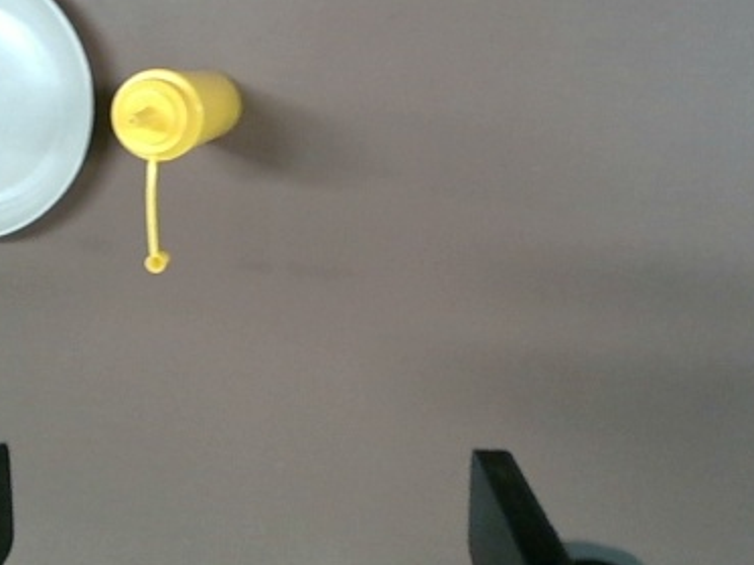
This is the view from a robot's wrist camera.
Input: Please say whether the yellow squeeze bottle at 169,112 lies to the right of the robot's hand.
a) Yes
b) No
Output: b
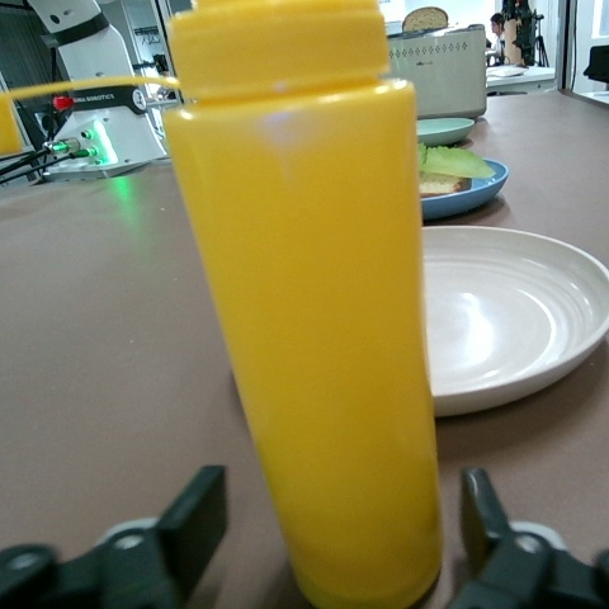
Input: Please say whether the bread at 434,184 lies to the right of the robot's hand.
a) Yes
b) No
Output: a
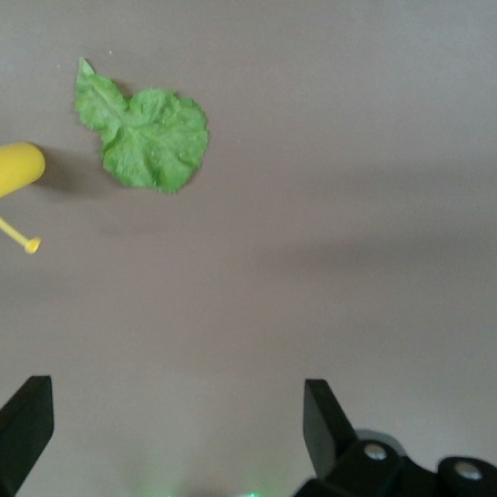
Input: Please say whether the leaf at 154,135 lies to the right of the robot's hand.
a) Yes
b) No
Output: b
